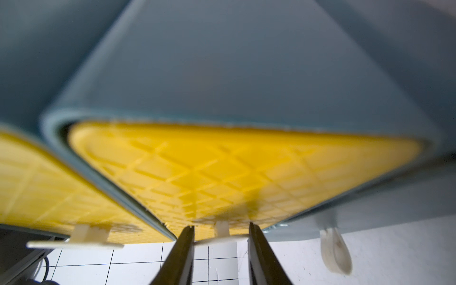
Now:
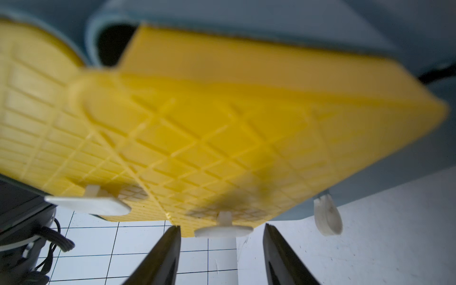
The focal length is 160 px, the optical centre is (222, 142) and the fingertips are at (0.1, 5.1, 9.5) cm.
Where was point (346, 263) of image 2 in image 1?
out of view
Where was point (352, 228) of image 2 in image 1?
[360, 257]
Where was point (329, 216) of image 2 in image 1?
[337, 251]
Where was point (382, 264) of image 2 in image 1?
out of view
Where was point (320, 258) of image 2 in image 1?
[326, 284]
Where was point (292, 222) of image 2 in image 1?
[295, 242]
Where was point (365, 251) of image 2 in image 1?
out of view
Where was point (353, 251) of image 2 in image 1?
[362, 282]
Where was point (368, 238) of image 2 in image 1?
[378, 272]
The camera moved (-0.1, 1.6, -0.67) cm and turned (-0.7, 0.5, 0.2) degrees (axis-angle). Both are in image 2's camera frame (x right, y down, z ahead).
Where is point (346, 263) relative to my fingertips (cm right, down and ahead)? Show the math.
In image 1: out of view, so can't triangulate
Estimated depth ~ 14.0 cm
Right of the camera ~ 11.0 cm
Down from the camera ~ 9.9 cm
From the fingertips = (right, down, depth) - fingertips = (11.0, 9.9, 14.0) - (0.1, 5.1, 9.5) = (10.9, 4.8, 4.5) cm
Between the fingers? no
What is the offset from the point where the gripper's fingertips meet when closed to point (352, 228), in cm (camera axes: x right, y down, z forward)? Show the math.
In image 1: (360, 257)
Lens distortion: small
Corrected for the turn = (360, 257) rotated by (0.7, -0.5, -0.2) degrees = (357, 253)
Parallax in y = 253 - 228 = 25 px
Pixels from centre = 253 - 142 = 111 px
Depth = (focal length * move down - pixels from centre * move ahead) / parallax = (160 * 1.6 - 111 * (-0.67)) / 25 = (256 - (-74.37)) / 25 = 330.37 / 25 = 13.2 cm
Right of the camera ~ 10.8 cm
Down from the camera ~ 6.6 cm
From the fingertips = (right, down, depth) - fingertips = (10.8, 6.6, 13.2) - (0.1, 5.1, 9.5) = (10.7, 1.5, 3.7) cm
Between the fingers? no
